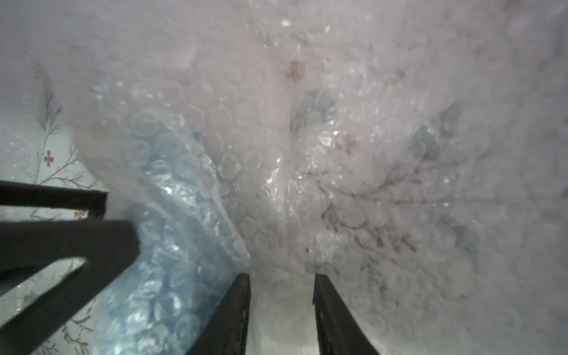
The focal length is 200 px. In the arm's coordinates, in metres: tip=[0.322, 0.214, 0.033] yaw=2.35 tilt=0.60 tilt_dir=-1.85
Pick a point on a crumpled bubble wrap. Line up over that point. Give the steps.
Crumpled bubble wrap: at (307, 172)
Spot straight below the gripper: (292, 273)
Offset right in the image: about 0.009 m
Offset up in the image: about 0.053 m
Image right, in the arm's axes = (cos(yaw), sin(yaw)) = (cos(2.35), sin(2.35)) = (-0.703, 0.711)
Image up, in the arm's axes = (-sin(yaw), cos(yaw)) = (-0.711, -0.703)
Move = offset right * image right + offset up * image up = 0.009 * (-0.703, 0.711) + 0.053 * (-0.711, -0.703) = (-0.044, -0.031) m
New position = tip + move = (0.322, 0.214) + (-0.044, -0.031) = (0.278, 0.183) m
Distance to move = sqrt((-0.044)^2 + (-0.031)^2) = 0.054 m
Lined up already (within 0.02 m)? 0.054 >= 0.02, so no
